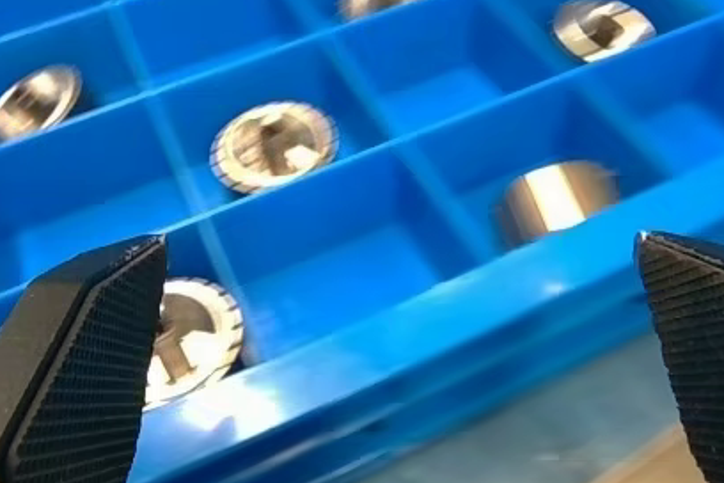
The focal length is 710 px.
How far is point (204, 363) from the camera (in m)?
0.15
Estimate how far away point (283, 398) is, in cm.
11.8
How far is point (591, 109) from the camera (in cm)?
18.3
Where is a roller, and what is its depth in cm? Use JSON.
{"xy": [275, 146], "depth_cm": 19.7}
